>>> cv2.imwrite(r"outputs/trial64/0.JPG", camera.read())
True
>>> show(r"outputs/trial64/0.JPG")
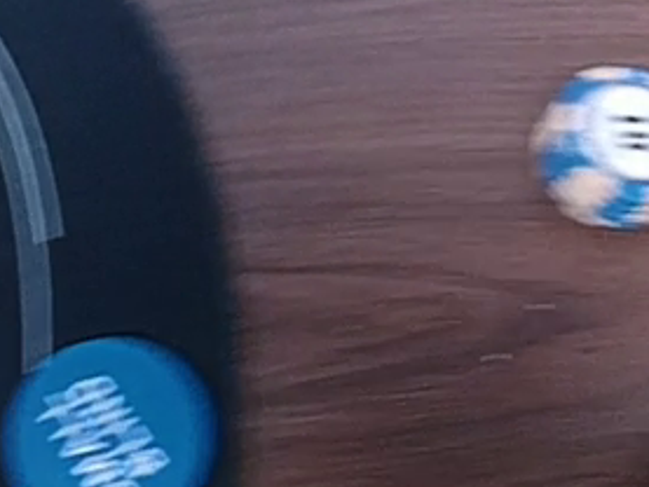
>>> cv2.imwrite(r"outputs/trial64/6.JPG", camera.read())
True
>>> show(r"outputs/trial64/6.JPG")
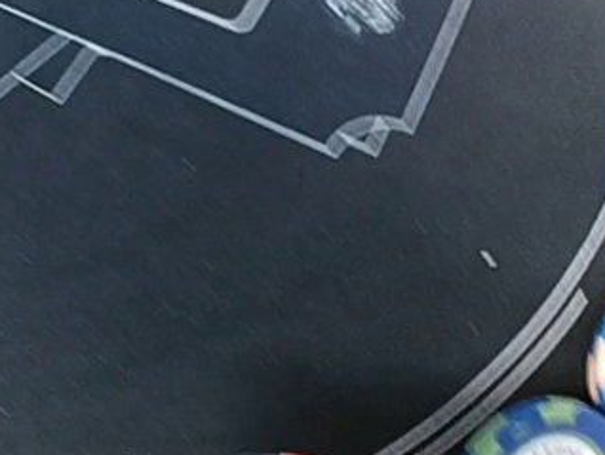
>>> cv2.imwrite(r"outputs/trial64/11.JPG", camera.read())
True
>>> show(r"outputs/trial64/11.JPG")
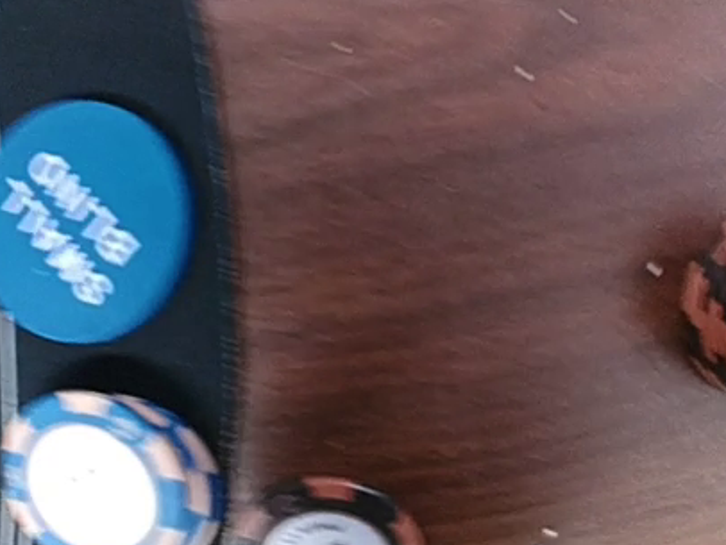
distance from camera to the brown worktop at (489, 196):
11.5 cm
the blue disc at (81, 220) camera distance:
10.8 cm
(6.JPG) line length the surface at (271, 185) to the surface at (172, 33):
5.0 cm
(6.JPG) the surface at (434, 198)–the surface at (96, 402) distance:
9.2 cm
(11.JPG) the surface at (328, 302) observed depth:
11.6 cm
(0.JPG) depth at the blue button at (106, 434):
17.7 cm
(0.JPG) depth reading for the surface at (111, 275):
19.7 cm
